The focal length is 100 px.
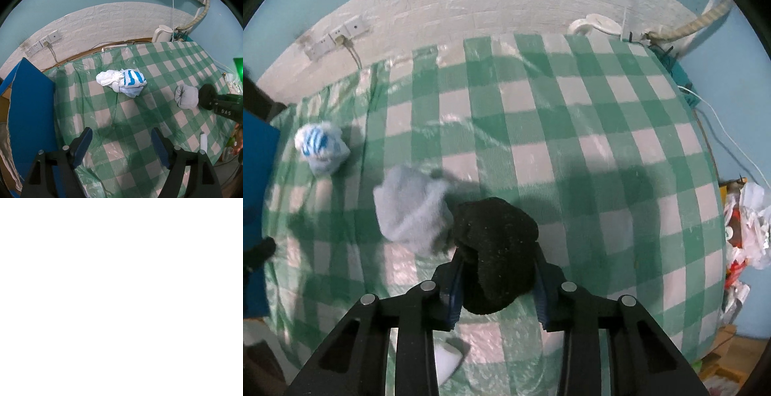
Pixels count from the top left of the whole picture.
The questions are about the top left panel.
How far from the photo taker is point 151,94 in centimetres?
20.5

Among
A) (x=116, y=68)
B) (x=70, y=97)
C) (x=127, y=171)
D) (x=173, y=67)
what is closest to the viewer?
(x=127, y=171)

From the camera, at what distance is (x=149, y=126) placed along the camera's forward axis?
0.179 m

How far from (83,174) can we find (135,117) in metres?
0.151

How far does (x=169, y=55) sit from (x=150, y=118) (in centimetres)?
20.3

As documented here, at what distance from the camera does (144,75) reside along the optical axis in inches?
8.66

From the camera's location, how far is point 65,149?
6.5cm

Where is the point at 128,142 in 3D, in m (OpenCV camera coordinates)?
(0.013, 0.079, 0.164)

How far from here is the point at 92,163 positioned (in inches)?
5.27

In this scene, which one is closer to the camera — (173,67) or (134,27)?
(173,67)

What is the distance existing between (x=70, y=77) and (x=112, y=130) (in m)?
0.149

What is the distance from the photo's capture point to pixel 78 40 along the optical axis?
580mm

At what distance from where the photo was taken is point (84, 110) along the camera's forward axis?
176 millimetres

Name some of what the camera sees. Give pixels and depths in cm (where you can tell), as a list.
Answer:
- white embossed brick-pattern wall (93, 24): 50.5 cm
- flat blue board (29, 106)
- white plastic kettle (162, 34): 55.0 cm
- small white cylinder (203, 141)
- pale grey-blue rolled sock (186, 97): 16.6 cm

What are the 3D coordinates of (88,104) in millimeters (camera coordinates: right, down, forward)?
(-66, 12, 182)

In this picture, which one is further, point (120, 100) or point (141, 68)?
point (141, 68)

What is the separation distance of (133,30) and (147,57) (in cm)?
62.9

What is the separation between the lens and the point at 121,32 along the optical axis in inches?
25.43
